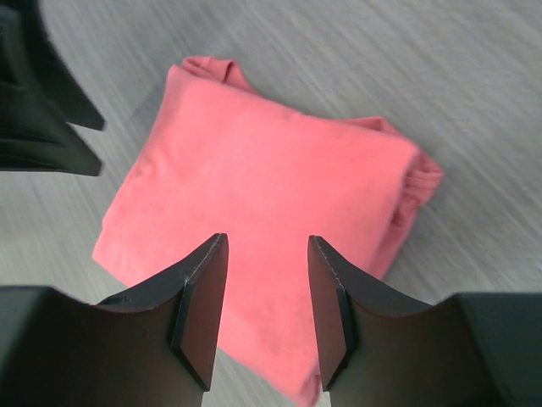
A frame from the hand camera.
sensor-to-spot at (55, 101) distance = 11 in
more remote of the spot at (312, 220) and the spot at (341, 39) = the spot at (341, 39)
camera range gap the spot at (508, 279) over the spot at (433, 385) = 7 in
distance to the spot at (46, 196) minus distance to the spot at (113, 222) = 4 in
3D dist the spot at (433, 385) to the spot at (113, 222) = 12 in
